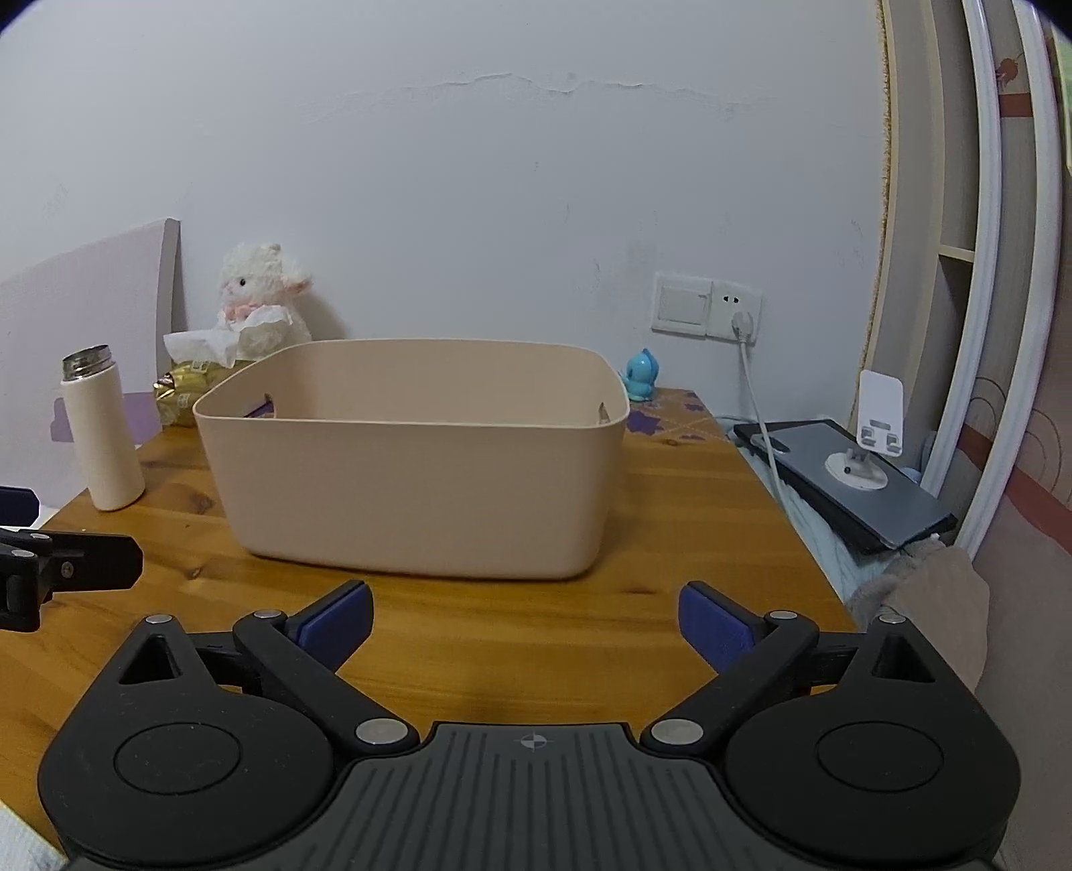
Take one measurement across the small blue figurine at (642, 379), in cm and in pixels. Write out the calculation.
Physical size: about 6.6 cm
Edges: (634, 354), (650, 400)
Size in pixels = sqrt((650 - 634)^2 + (400 - 354)^2) = 49 px
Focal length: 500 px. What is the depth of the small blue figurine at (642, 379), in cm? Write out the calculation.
Depth = focal length * physical size / size in pixels = 500 * 6.6 / 49 = 67.3 cm
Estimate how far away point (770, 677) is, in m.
0.068
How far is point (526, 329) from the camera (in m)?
0.716
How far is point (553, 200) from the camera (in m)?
0.627
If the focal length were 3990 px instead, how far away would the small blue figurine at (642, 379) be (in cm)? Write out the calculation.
Depth = focal length * physical size / size in pixels = 3990 * 6.6 / 49 = 537.4 cm
